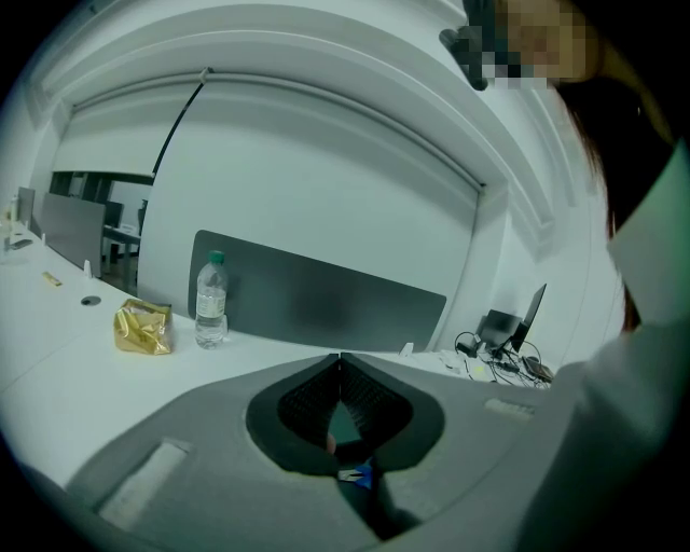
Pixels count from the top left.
Less than 40 cm from the camera: is that where pixel (495,271) is? Write 1 for yes and 0 for no.
0
Less than 20 cm from the camera: is that where pixel (294,295) is? Write 1 for yes and 0 for no.
0
Less than 40 cm from the camera: is that where pixel (414,344) is? Write 1 for yes and 0 for no.
0
